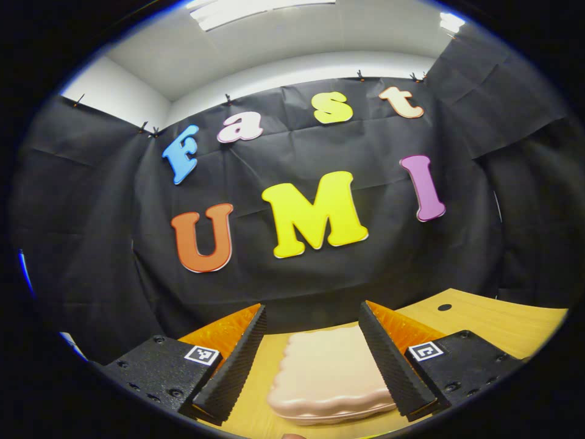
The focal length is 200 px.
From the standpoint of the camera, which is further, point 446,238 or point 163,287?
point 163,287

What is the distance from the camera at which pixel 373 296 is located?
1.887 ft

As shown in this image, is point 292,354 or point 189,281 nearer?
point 292,354

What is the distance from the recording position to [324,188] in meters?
0.662

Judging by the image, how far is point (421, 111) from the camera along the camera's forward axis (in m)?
0.646

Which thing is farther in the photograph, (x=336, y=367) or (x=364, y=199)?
(x=364, y=199)

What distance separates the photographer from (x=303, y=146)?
71.6 cm

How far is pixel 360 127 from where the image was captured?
70.6cm

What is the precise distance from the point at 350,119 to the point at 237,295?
3.076 feet

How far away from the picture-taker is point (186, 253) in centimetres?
70.1

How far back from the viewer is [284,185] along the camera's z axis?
687 mm

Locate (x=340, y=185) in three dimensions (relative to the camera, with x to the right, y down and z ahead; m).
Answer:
(0.167, -0.139, 0.658)

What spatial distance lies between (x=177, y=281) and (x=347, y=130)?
1012 millimetres

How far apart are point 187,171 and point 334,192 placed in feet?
2.206

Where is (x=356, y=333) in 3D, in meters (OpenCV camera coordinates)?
(0.198, 0.427, 0.503)

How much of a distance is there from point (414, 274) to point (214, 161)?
0.964 metres

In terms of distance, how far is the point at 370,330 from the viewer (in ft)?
0.344

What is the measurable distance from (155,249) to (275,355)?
26.87 inches

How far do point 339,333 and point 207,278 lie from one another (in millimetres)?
533

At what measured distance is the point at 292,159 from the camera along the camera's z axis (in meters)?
0.708

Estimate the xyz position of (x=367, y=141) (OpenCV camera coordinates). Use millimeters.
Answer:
(299, -367, 687)

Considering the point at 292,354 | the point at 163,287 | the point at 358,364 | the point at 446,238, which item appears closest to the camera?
the point at 358,364

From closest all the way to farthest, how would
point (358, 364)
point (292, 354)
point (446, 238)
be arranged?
1. point (358, 364)
2. point (292, 354)
3. point (446, 238)
